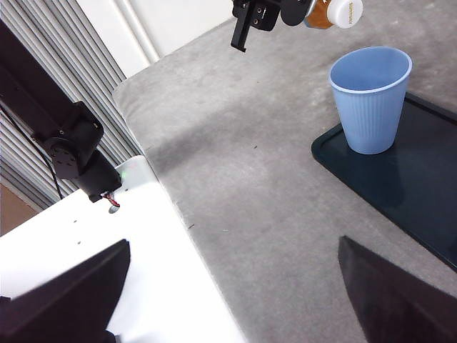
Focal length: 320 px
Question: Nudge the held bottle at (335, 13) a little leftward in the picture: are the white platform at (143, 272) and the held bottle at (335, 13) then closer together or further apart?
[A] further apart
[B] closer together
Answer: [B] closer together

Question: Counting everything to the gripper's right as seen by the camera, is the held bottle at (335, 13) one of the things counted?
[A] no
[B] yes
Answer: [B] yes

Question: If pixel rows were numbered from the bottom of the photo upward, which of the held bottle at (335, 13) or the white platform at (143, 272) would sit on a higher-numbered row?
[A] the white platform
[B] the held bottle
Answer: [B] the held bottle

